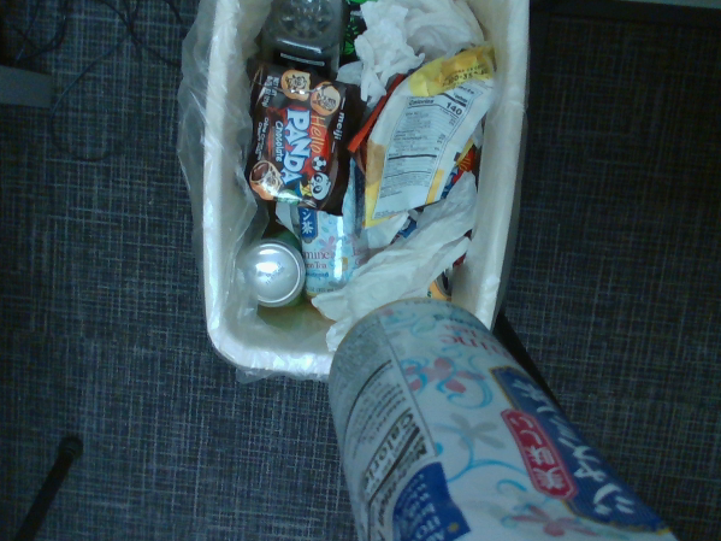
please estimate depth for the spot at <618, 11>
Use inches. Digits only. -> 27.4
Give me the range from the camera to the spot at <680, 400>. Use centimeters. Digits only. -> 78.6
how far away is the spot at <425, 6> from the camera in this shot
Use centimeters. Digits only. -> 49.6
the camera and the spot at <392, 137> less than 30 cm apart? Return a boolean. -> false
